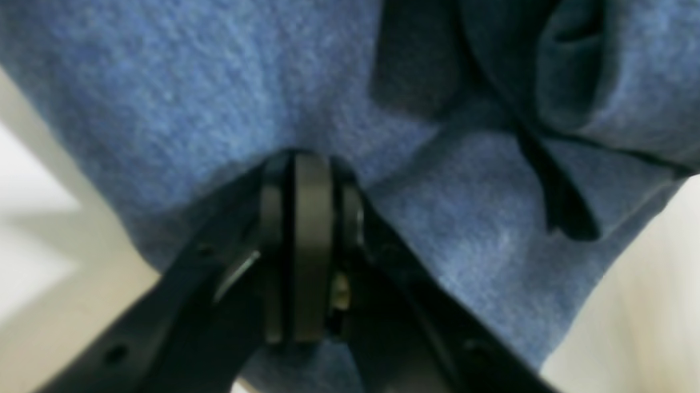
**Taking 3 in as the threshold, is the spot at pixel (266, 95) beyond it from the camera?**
Yes.

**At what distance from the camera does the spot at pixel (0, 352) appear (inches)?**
Maybe 3.7 in.

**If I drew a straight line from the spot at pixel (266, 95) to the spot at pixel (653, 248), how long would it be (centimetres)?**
Just about 19.1 cm.

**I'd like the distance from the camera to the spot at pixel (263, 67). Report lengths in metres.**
About 0.109 m from the camera.

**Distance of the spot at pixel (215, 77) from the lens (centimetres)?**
Depth: 10.0 cm.

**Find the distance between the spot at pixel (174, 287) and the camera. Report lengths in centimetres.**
It's about 7.1 cm away.

